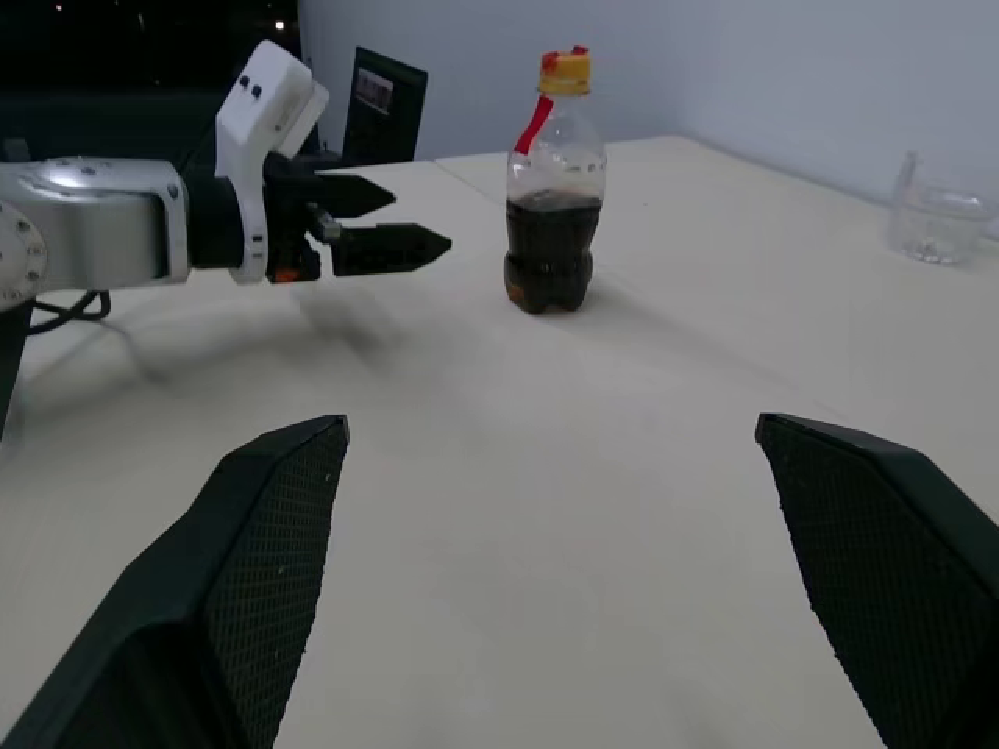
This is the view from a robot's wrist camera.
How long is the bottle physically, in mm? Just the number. 154
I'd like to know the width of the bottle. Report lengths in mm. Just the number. 61
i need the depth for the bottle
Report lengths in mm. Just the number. 375
